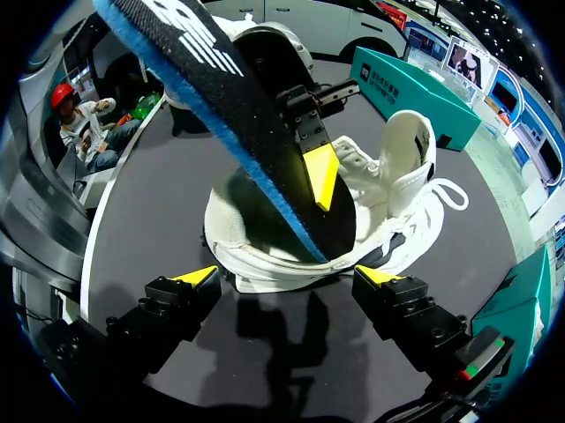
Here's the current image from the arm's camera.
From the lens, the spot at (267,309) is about 17.6 centimeters away.
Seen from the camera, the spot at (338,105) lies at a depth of 15.1 centimeters.
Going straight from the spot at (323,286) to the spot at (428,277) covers 16.1 centimeters.
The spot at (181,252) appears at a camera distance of 20.3 centimeters.
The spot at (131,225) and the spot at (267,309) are 23.4 centimeters apart.
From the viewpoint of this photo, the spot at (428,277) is 19.1 centimeters away.
